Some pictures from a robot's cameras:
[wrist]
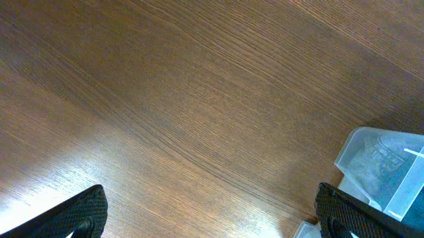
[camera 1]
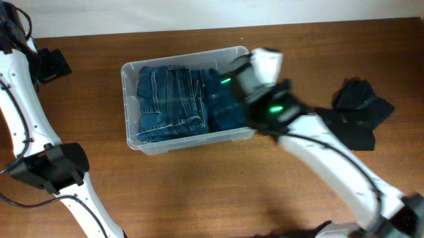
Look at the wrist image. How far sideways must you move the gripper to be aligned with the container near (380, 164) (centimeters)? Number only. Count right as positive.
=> 19.3
